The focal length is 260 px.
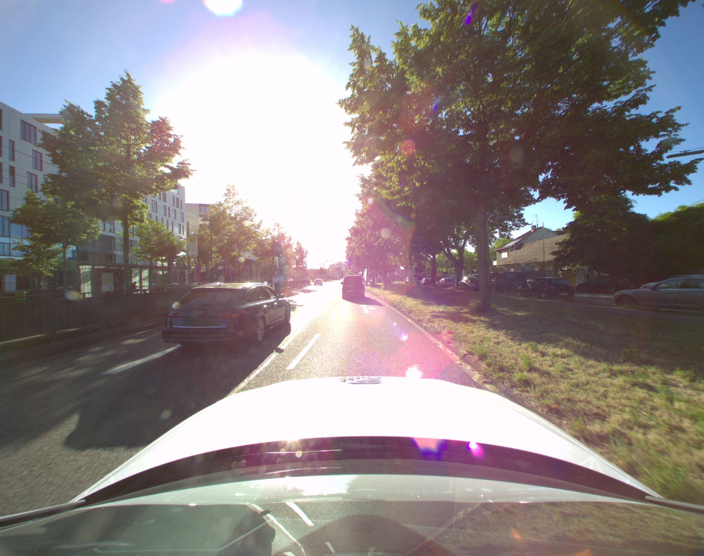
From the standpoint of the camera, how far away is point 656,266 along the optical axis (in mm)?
20137

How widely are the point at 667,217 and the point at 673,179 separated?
2526 centimetres

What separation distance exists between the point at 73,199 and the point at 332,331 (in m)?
8.24

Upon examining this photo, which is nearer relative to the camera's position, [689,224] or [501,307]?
[501,307]

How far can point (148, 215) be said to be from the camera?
10.2 m

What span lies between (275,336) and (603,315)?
9.77 meters

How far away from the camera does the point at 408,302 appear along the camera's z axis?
49.5 feet

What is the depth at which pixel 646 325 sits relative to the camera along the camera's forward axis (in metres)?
6.50

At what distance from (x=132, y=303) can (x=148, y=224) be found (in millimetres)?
3483

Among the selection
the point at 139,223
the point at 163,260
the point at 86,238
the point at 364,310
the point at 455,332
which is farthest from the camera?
the point at 163,260

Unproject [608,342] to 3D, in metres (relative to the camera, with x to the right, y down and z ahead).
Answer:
(4.94, 1.28, 5.17)

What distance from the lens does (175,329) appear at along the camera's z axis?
467 centimetres

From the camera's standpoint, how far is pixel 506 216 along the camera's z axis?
912 inches

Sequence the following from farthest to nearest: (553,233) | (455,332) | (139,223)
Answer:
(553,233) > (139,223) > (455,332)

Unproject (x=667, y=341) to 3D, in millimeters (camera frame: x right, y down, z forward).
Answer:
(6050, 1242, 5128)

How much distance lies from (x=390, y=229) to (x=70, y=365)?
52.6 ft

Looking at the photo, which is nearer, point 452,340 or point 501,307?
point 452,340

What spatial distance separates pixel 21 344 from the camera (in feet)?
17.9

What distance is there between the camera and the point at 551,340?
5.54 meters

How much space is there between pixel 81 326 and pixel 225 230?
11644mm

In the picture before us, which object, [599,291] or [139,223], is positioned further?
[599,291]

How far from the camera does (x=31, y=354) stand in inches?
203

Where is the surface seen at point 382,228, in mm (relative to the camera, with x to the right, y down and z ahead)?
(1718, -3243, 17894)
